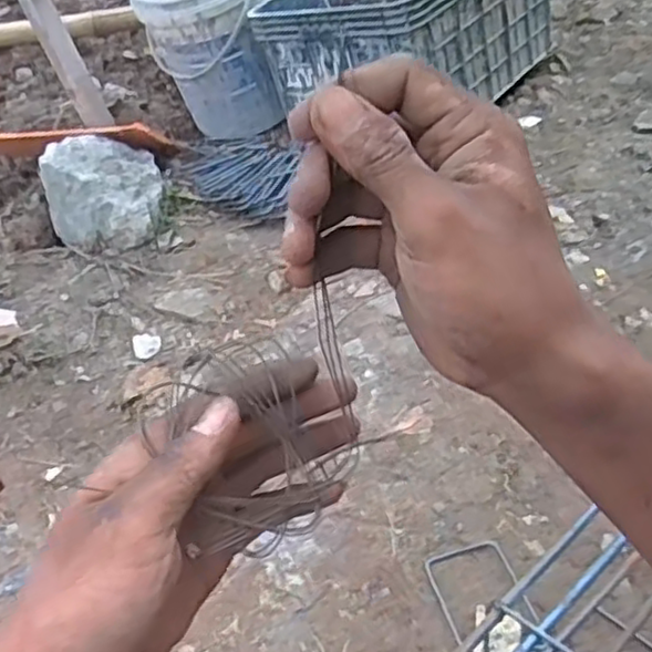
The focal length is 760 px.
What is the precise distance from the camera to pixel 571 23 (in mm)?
2037

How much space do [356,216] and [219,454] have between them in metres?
0.101

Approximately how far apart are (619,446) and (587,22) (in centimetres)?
203.5

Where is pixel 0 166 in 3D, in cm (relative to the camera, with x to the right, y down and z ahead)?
(-79.1, -38.7, 185.9)

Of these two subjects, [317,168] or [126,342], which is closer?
[317,168]

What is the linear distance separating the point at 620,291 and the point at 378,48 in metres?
0.648

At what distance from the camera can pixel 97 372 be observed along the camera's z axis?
1243mm

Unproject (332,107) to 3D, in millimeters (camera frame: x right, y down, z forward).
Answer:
(2, -69, 244)

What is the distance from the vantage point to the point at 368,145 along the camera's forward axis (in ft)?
0.788

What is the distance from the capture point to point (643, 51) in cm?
185.8

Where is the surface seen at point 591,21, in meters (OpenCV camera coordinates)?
(0.701, -0.802, 2.018)

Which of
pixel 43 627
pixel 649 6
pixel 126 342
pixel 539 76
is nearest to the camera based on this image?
pixel 43 627

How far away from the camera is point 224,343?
1292mm

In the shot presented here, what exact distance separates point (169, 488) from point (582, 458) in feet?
0.488

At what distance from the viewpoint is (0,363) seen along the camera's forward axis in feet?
4.004

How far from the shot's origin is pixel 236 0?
166.2 centimetres

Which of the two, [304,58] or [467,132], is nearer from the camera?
[467,132]

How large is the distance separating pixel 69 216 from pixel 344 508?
2.797 ft

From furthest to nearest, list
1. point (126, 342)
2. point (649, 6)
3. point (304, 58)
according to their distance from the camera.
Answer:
point (649, 6) → point (304, 58) → point (126, 342)

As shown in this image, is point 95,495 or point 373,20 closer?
point 95,495

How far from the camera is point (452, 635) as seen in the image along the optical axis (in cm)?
83.6

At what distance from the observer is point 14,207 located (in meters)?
1.689

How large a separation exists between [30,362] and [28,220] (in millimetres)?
488
